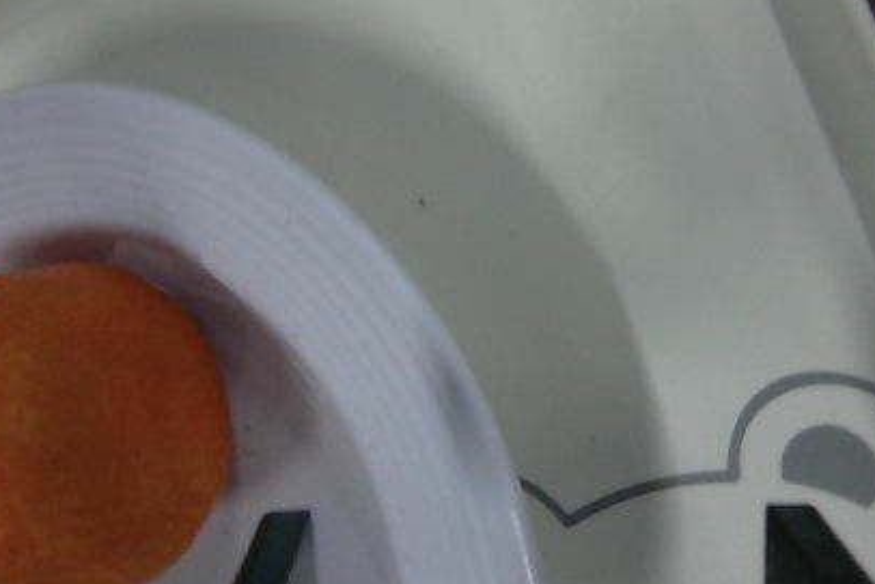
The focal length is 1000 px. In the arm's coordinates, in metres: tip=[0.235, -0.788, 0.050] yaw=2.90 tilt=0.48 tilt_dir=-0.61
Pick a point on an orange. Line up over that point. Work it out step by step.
Orange: at (22, 457)
Going straight down, the gripper lands at: (621, 485)
Gap right in the picture ≈ -0.089 m
Gap up in the picture ≈ 0.012 m
Picture right, in the arm's axes = (cos(yaw), sin(yaw)) = (cos(2.90), sin(2.90)) = (-0.971, 0.239)
Picture up, in the arm's axes = (-sin(yaw), cos(yaw)) = (-0.239, -0.971)
Move = gap right * picture right + gap up * picture up = -0.089 * (-0.971, 0.239) + 0.012 * (-0.239, -0.971) = (0.084, -0.033) m
Goal = tip + move = (0.235, -0.788) + (0.084, -0.033) = (0.319, -0.821) m
Length of the move = sqrt(0.084^2 + (-0.033)^2) = 0.090 m
Lined up before the move (within 0.02 m)? 0.090 >= 0.02, so no
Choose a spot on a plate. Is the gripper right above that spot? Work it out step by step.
Plate: at (363, 421)
Going straight down, the gripper lands at: (621, 485)
Gap right in the picture ≈ -0.046 m
Gap up in the picture ≈ 0.013 m
Picture right, in the arm's axes = (cos(yaw), sin(yaw)) = (cos(2.90), sin(2.90)) = (-0.971, 0.239)
Picture up, in the arm's axes = (-sin(yaw), cos(yaw)) = (-0.239, -0.971)
Move = gap right * picture right + gap up * picture up = -0.046 * (-0.971, 0.239) + 0.013 * (-0.239, -0.971) = (0.042, -0.024) m
Goal = tip + move = (0.235, -0.788) + (0.042, -0.024) = (0.277, -0.812) m
Length of the move = sqrt(0.042^2 + (-0.024)^2) = 0.048 m
Lined up (within 0.02 m)? 0.048 >= 0.02, so no
